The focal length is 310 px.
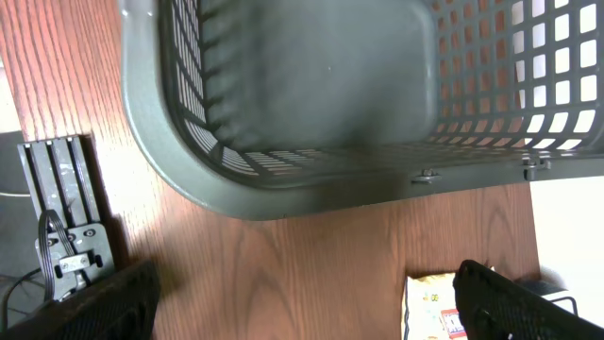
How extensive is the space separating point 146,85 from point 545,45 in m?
0.41

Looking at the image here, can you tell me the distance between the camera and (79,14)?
0.37m

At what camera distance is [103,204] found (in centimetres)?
38.5

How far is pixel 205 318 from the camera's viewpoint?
16.91 inches

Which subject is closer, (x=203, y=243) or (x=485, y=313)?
(x=485, y=313)

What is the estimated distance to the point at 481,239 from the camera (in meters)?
0.59

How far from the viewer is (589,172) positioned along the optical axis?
25.7cm

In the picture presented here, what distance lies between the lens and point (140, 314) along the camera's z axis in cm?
8.5

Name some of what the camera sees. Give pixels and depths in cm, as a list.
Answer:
- grey basket (282, 94): 41.6 cm

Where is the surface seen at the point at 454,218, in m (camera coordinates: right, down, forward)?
(0.278, 0.088, 0.564)

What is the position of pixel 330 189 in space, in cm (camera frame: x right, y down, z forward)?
(1.6, 1.1, 18.3)

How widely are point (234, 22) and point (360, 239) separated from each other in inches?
14.58

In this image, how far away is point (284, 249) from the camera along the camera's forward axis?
46.3 cm

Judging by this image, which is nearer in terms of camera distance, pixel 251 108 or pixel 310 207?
pixel 310 207

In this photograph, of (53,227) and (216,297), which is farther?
(216,297)

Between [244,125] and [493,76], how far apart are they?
13.15 inches

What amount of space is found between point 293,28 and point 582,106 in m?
0.34

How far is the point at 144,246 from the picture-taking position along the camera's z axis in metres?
0.40
